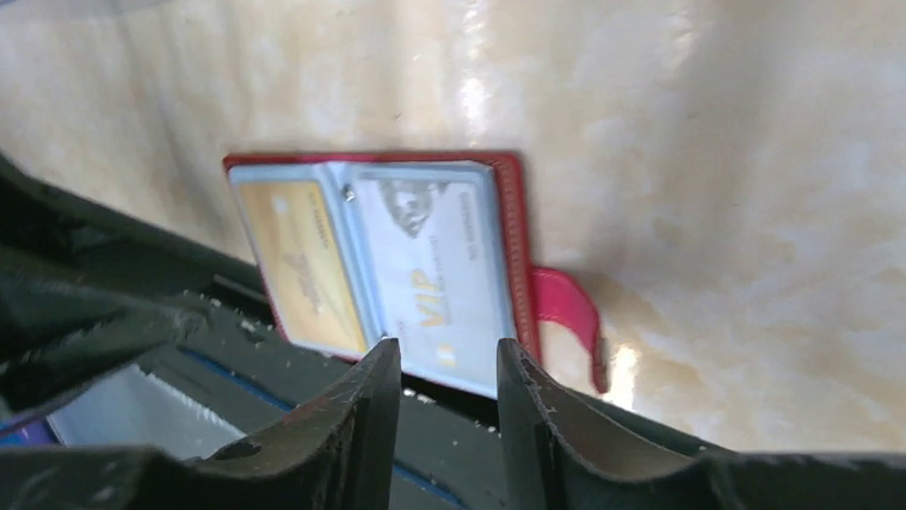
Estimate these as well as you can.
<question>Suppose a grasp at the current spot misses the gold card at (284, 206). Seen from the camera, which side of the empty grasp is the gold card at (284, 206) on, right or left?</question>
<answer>Left.</answer>
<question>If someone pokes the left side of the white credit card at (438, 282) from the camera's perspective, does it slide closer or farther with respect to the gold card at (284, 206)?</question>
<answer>Farther.</answer>
